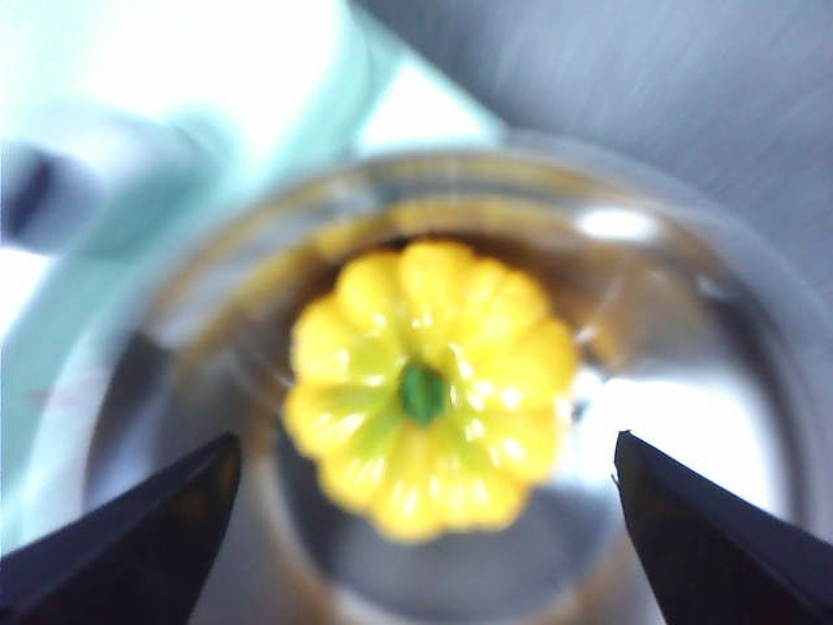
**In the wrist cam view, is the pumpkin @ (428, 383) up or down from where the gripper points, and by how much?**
0.5 cm up relative to the gripper axis.

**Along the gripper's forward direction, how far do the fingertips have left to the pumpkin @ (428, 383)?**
Around 2.0 cm to go.

